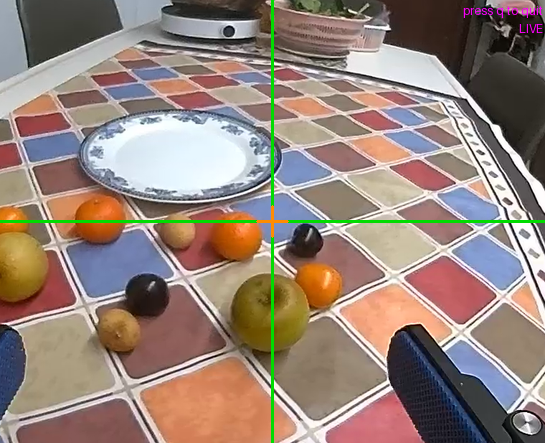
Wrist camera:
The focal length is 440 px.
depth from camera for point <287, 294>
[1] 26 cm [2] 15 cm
1
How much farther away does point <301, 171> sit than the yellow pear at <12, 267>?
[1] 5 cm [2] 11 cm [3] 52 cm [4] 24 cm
4
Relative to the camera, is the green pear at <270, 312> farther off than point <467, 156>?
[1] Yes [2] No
2
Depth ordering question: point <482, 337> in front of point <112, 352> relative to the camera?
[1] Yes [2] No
2
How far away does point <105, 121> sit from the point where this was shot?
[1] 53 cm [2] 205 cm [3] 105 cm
1
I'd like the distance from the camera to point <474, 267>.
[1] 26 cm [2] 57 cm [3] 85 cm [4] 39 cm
4
